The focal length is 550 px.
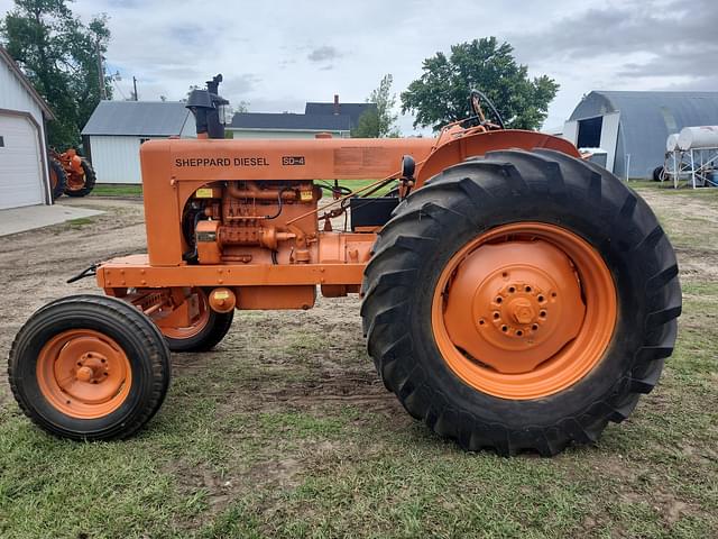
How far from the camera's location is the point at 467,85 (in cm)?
3177

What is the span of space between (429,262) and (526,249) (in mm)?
577

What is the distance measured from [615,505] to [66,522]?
2.35 m

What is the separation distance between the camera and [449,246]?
2611mm

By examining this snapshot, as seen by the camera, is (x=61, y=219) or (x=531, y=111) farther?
(x=531, y=111)

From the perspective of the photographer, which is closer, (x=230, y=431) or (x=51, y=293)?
(x=230, y=431)

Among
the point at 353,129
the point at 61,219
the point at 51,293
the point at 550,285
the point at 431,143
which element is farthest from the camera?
the point at 353,129

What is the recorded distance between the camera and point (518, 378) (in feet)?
9.42

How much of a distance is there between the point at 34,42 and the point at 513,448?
126 feet

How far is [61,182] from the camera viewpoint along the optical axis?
59.3 ft

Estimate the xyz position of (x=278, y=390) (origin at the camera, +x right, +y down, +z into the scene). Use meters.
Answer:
(-0.54, 0.81, 3.68)

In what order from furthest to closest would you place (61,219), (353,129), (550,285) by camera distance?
(353,129), (61,219), (550,285)

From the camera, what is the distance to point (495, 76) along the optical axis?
32156mm

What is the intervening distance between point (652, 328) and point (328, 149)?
2042 mm

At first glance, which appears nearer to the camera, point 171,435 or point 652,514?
point 652,514

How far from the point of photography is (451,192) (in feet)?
8.54

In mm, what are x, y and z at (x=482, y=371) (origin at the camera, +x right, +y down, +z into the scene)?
(648, 531, 2854)

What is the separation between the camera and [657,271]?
259cm

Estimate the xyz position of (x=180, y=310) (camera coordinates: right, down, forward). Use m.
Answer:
(-1.30, 0.30, 3.97)

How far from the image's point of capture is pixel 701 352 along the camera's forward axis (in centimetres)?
427

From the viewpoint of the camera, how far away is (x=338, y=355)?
4363 millimetres

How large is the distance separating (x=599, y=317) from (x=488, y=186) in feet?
3.01

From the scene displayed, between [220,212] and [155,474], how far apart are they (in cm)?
161
